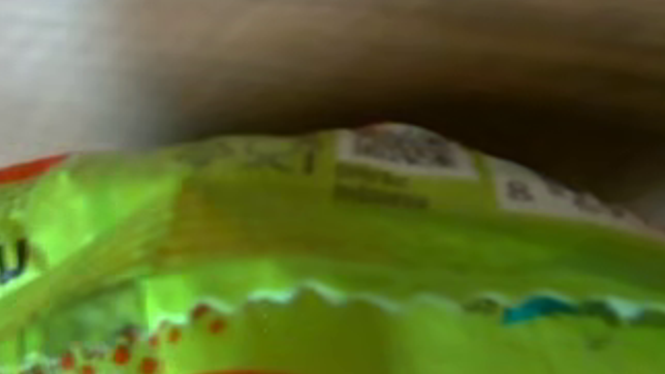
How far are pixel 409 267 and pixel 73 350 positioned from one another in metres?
0.035

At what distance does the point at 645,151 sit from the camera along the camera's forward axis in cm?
7.3

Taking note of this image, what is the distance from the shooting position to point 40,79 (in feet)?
0.314

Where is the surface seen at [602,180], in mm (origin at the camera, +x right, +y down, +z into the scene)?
(31, -1, 77)

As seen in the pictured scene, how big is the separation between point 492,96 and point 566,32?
11 millimetres

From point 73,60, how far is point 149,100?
1.1cm

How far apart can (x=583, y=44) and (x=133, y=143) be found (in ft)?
0.208

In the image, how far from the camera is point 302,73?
3.15 inches

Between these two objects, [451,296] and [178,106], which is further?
[178,106]

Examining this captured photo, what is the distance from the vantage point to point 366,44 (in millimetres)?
74

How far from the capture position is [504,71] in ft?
0.234

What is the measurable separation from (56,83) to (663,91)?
77 millimetres

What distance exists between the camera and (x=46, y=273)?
6.9 centimetres

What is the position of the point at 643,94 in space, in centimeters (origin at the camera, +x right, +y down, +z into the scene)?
(3.1, -0.9, 6.8)

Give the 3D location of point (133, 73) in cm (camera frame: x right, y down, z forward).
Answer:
(-2.6, -1.5, 8.9)

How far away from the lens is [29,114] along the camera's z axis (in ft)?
0.337

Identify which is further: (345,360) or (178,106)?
(178,106)

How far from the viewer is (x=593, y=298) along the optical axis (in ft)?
0.191

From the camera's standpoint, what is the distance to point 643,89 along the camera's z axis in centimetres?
6.8
